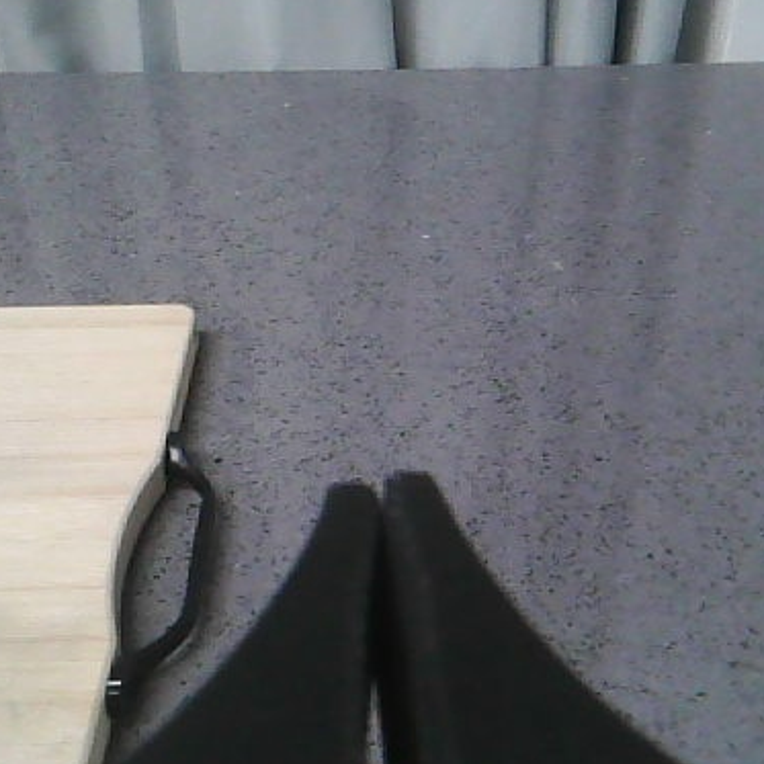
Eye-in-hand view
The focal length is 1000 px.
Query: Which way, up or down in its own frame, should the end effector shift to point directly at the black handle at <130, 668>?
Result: Down.
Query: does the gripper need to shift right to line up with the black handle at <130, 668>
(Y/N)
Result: N
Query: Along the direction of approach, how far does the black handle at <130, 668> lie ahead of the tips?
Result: Approx. 0.141 meters.
